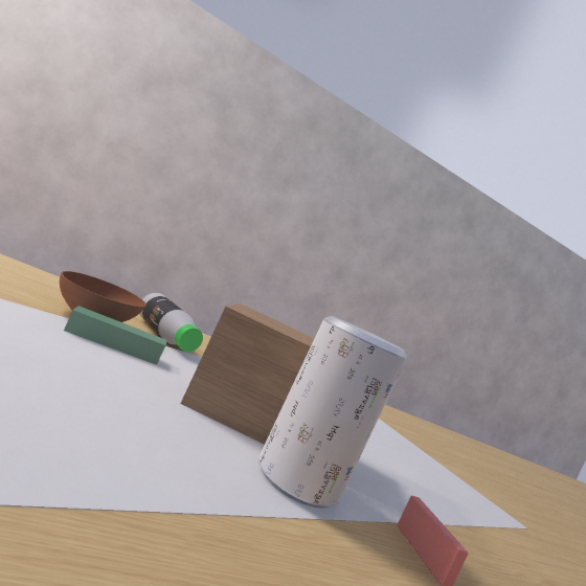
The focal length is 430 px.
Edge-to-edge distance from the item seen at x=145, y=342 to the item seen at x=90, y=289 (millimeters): 9
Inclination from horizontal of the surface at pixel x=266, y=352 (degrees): 90
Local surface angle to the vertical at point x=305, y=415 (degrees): 0
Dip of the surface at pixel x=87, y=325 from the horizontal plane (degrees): 90
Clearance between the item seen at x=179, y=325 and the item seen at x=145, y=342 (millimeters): 41
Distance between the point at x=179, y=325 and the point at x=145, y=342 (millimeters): 83
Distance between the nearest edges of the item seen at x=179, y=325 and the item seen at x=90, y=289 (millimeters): 28
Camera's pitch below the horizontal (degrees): 1
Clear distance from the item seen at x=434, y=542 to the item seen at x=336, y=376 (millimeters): 50
